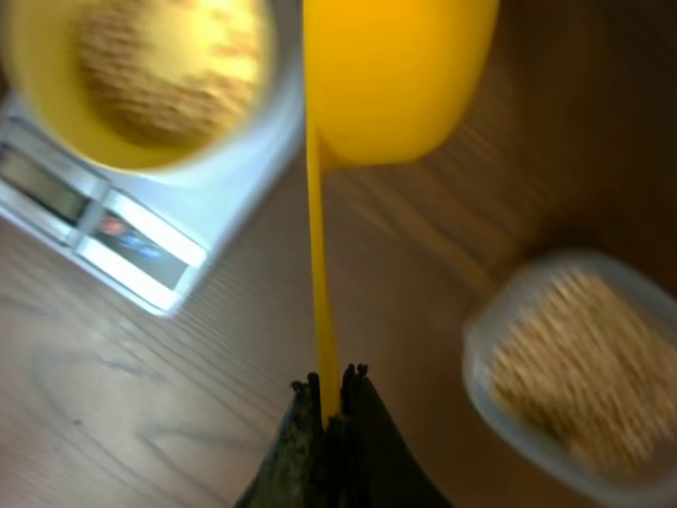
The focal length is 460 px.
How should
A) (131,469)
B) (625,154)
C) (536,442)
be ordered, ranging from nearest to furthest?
(536,442)
(625,154)
(131,469)

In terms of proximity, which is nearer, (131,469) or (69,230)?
(69,230)

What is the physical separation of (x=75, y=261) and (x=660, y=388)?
386 millimetres

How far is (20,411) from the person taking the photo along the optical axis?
325 mm

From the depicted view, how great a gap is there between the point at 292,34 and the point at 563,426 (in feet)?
0.97

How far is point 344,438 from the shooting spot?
0.07 meters

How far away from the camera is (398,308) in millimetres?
328

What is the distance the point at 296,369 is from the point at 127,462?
0.15 metres

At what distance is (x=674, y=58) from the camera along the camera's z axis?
0.31 metres

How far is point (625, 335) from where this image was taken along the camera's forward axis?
28.5 cm

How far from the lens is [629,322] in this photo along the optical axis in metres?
0.28

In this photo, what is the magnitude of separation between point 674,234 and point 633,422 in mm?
134

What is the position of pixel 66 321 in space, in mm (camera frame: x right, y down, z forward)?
(-191, 47, 313)

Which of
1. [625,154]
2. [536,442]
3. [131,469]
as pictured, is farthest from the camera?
[131,469]

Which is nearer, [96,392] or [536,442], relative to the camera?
[536,442]

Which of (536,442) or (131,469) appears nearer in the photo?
(536,442)

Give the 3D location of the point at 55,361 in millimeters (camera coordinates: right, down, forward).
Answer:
(-203, 77, 319)

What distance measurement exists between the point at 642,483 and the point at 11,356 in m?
0.43

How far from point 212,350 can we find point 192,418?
0.184ft

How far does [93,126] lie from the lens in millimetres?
231

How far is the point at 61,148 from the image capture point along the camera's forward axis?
0.885 ft

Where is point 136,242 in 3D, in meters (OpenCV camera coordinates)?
(-0.129, -0.008, 0.287)

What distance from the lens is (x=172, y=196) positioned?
0.28 meters
